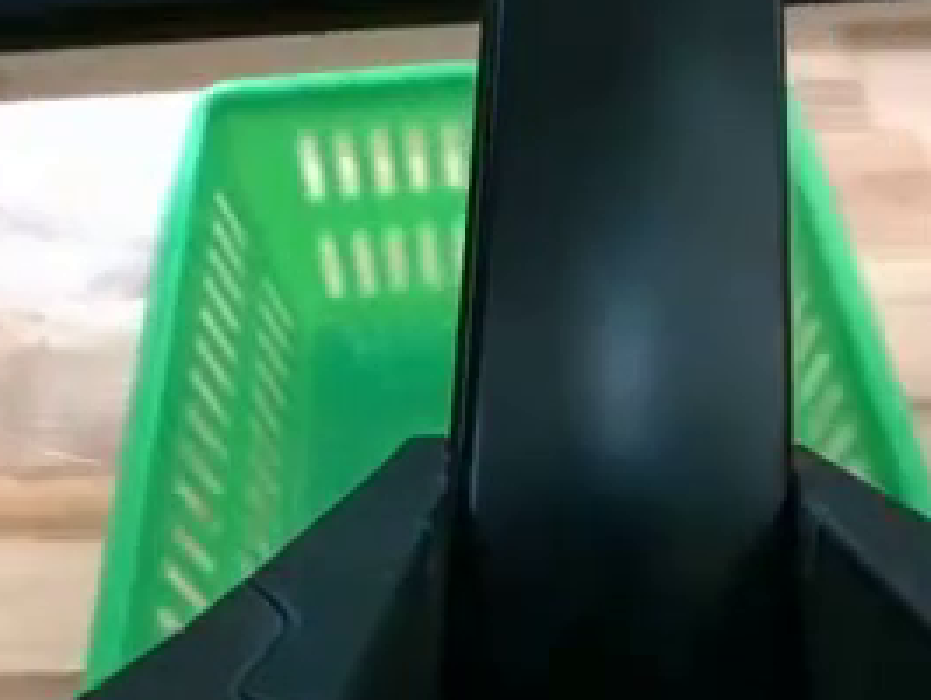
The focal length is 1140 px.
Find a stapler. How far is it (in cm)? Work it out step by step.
Location: (621, 180)
Edge pixels: (463, 329), (789, 333)
Apparent size = √((789 − 463)² + (333 − 329)²) = 326 px
Real size ≈ 2.8 cm
Depth = focal length × real size / apparent size = 1140 × 2.8 / 326 = 9.8 cm
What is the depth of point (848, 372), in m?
0.18
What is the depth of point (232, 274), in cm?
22.4
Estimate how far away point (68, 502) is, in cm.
23.3
